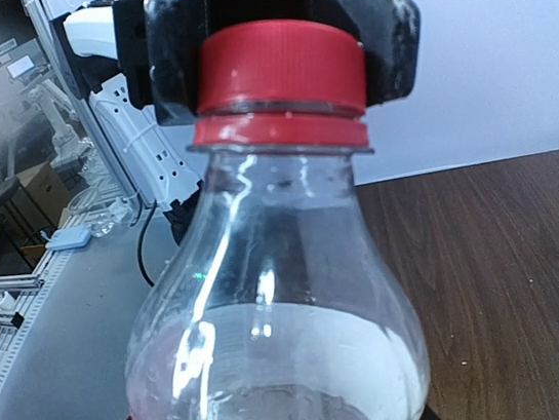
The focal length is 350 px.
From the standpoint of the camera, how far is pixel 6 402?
41.9cm

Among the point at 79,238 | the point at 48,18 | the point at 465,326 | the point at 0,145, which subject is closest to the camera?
the point at 465,326

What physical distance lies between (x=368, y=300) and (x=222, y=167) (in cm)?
3.6

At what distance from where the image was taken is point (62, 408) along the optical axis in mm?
401

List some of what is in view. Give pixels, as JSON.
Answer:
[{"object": "clear bottle", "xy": [276, 300]}]

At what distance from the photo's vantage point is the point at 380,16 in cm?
5.3

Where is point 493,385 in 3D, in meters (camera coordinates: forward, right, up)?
(0.296, 0.233, -0.191)

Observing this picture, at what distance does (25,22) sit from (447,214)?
93.7 cm

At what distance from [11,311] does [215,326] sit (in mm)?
804

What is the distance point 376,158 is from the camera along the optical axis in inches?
25.38

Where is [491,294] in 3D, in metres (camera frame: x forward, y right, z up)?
(0.381, 0.272, -0.109)

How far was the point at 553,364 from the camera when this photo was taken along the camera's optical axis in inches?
11.08

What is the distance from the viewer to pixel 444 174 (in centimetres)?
58.4

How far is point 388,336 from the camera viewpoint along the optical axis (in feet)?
0.200

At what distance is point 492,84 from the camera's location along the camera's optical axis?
53.0 cm

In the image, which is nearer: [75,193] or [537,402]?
[537,402]

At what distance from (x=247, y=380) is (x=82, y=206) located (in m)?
0.946

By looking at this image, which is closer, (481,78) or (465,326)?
(465,326)
